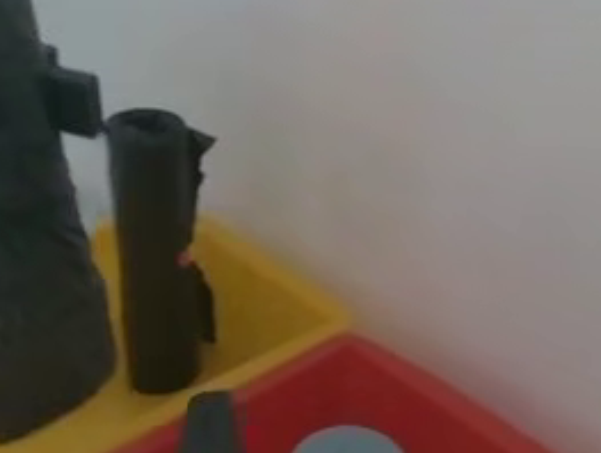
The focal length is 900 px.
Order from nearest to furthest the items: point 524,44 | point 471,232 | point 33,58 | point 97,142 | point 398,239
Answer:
point 33,58, point 524,44, point 471,232, point 398,239, point 97,142

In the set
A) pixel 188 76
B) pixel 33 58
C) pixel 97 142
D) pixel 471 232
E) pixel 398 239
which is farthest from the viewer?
pixel 97 142

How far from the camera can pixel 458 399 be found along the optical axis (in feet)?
1.41

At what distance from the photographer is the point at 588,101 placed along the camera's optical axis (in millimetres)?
367

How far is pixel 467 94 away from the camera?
41.8 cm

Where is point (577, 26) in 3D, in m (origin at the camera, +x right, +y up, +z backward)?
(0.114, 0.082, -0.360)

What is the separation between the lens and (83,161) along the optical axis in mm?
736

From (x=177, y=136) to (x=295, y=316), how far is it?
0.12 meters

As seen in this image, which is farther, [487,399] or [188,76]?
[188,76]

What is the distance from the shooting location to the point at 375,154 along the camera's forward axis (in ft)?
1.58

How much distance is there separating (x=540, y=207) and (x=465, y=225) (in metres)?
0.05

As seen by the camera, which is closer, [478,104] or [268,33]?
[478,104]

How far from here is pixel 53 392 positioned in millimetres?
296

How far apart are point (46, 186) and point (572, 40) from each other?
21.7cm

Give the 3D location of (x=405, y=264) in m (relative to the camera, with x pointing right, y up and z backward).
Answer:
(0.058, -0.021, -0.490)

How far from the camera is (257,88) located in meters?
0.54

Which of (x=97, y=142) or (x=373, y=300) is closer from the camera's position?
(x=373, y=300)

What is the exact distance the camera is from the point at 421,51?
1.417 feet

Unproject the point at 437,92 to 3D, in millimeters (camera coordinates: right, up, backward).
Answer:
(67, 65, -432)

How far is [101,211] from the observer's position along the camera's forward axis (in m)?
0.73

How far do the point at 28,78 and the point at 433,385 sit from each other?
0.832 feet

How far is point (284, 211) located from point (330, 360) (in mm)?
131

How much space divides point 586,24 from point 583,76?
0.86 inches
